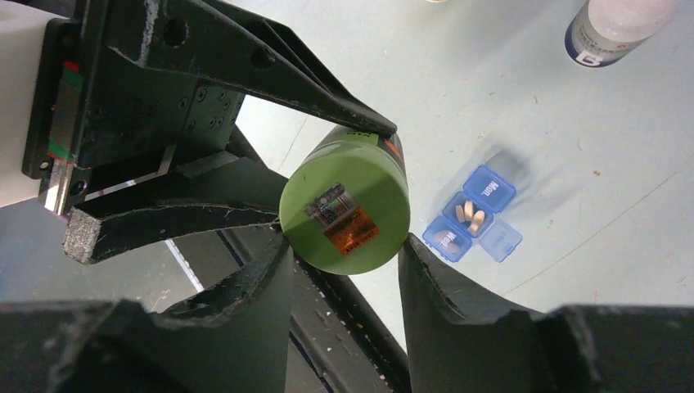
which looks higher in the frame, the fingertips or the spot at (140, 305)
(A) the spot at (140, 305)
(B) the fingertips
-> B
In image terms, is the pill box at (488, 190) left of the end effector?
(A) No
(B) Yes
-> A
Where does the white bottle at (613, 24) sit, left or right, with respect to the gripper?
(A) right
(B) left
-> A
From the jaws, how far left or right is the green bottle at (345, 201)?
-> left by 0.1 centimetres
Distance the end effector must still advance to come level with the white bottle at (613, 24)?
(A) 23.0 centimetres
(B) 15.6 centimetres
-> B
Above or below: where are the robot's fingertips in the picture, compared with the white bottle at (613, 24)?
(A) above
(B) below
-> B
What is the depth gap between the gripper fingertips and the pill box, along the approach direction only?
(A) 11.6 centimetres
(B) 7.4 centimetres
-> A
